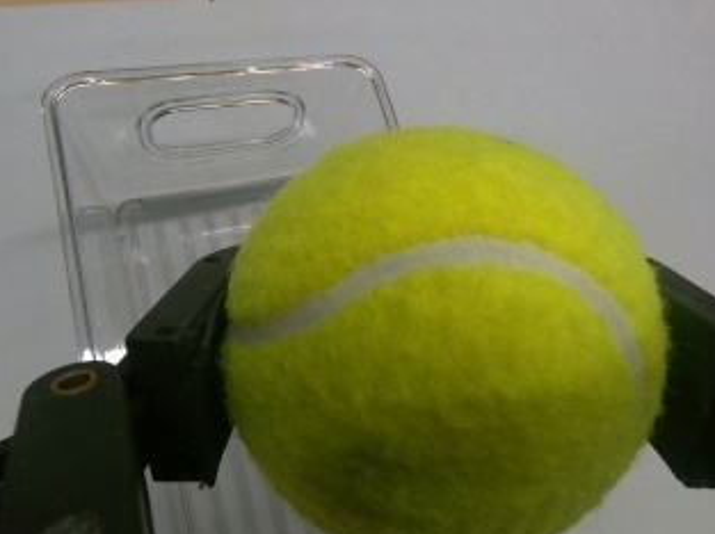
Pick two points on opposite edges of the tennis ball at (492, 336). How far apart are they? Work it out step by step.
Real span: about 6.3 cm
Edge pixels: (227, 336), (665, 336)
Apparent span = 665 - 227 = 438 px
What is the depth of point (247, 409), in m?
0.070
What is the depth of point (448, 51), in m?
0.280
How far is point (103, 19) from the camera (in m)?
0.238
